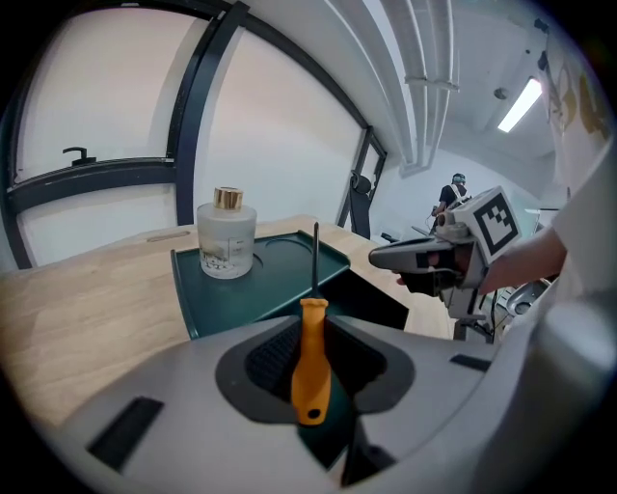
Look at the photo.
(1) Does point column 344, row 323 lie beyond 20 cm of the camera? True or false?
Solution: false
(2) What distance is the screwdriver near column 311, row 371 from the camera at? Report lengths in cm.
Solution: 9.5
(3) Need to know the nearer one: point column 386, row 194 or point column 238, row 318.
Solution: point column 238, row 318
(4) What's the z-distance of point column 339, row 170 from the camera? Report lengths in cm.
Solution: 139.5
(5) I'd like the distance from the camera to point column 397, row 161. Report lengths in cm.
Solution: 200.2
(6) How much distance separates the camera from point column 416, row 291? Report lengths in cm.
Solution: 18.0
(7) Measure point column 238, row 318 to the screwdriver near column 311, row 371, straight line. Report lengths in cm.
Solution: 7.6
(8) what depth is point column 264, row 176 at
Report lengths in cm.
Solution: 82.3
